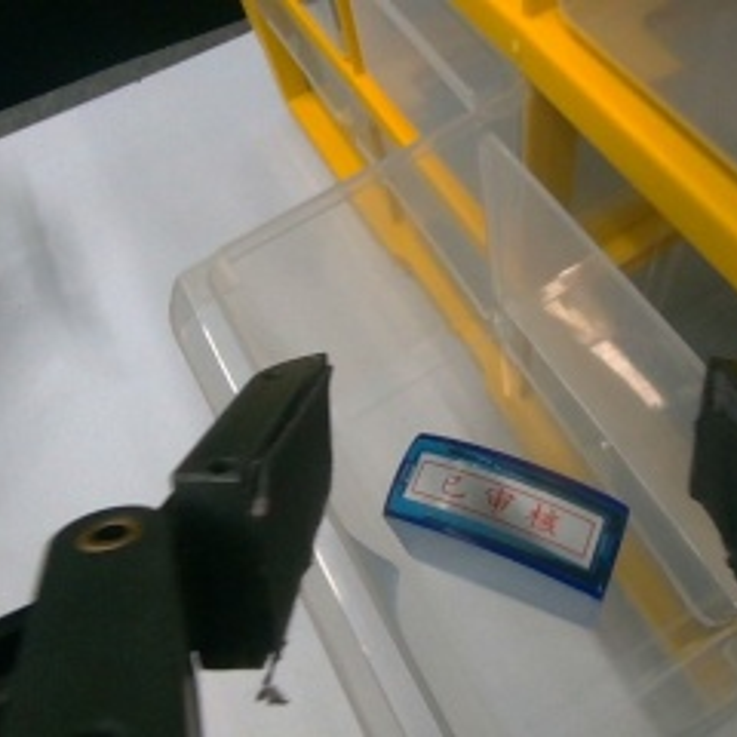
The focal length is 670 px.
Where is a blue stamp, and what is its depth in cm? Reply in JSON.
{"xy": [502, 520], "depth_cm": 12.7}
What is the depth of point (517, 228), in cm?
15.8
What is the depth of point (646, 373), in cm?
13.7
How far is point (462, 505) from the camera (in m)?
0.129
